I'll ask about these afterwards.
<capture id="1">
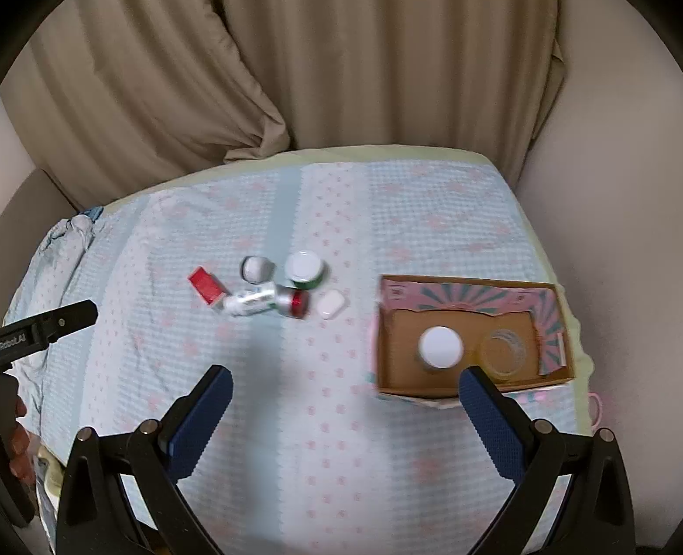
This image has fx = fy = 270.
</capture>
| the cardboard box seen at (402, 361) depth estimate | 0.410 m |
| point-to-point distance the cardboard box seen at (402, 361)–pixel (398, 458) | 0.158 m |
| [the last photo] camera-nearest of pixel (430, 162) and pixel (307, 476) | pixel (307, 476) |
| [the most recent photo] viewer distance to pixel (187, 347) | 0.460 m |
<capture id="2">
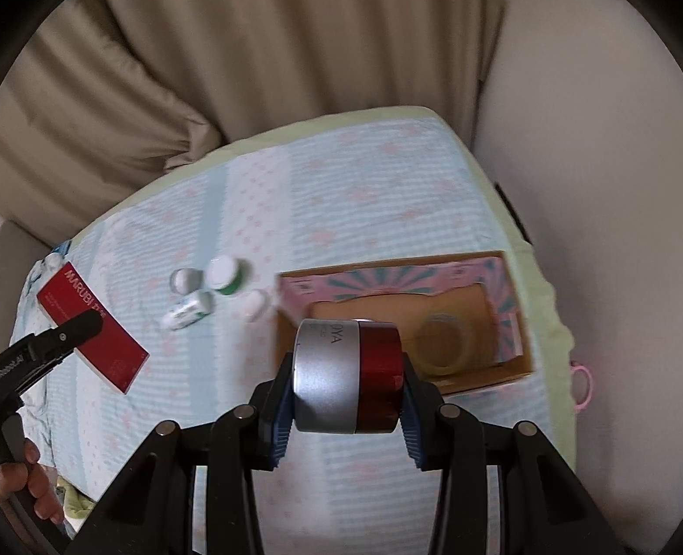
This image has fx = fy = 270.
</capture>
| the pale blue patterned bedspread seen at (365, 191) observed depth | 0.509 m |
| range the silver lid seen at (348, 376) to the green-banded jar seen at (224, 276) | 0.402 m |
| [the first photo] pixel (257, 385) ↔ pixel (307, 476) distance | 0.177 m |
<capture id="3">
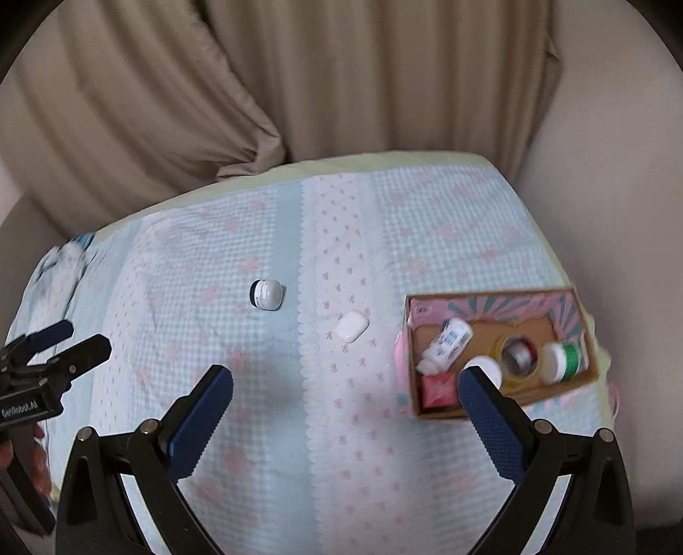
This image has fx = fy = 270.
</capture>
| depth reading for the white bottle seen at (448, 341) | 0.366 m |
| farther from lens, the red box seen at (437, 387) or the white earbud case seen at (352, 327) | the white earbud case |
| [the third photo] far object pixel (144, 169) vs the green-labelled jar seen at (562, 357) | pixel (144, 169) |
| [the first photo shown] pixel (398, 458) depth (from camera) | 0.328 m |
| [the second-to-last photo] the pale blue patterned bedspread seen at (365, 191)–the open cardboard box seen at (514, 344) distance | 0.382 m |
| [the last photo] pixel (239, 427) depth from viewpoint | 0.372 m |
